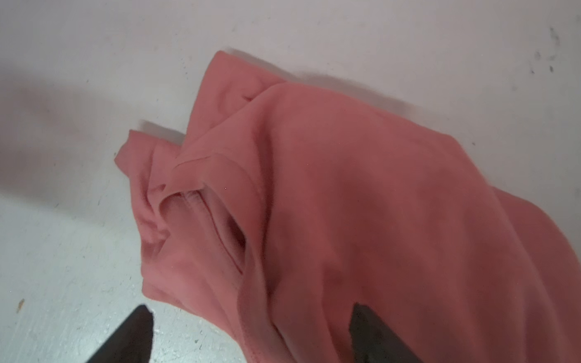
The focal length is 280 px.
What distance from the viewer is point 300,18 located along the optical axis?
0.801 ft

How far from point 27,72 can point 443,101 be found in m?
0.358

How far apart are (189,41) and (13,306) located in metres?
0.240

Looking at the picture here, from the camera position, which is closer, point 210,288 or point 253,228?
point 253,228

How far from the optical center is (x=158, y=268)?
0.621 feet

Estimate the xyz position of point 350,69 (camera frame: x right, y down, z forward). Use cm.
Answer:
(4.9, -9.0, 24.3)

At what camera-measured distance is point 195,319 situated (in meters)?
0.202

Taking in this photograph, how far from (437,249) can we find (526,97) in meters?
0.197

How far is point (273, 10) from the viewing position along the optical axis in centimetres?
24.2

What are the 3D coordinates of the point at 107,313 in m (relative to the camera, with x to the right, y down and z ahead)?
(-0.136, 0.092, 0.194)

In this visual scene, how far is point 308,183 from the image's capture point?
150mm

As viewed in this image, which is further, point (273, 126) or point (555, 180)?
point (555, 180)

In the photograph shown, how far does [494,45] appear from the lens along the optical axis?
0.262 metres

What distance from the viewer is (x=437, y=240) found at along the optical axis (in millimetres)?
142

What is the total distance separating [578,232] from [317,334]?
0.239 meters

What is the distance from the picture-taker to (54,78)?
209mm

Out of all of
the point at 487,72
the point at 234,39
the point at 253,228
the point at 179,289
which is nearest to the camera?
the point at 253,228

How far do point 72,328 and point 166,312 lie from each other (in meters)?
0.070

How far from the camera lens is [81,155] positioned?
0.205m

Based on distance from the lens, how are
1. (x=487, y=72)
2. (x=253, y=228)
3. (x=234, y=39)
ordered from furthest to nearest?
1. (x=487, y=72)
2. (x=234, y=39)
3. (x=253, y=228)

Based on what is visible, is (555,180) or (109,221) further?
(555,180)

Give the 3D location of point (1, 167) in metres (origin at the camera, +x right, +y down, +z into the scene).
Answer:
(-0.237, -0.010, 0.195)

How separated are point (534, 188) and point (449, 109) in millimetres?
83
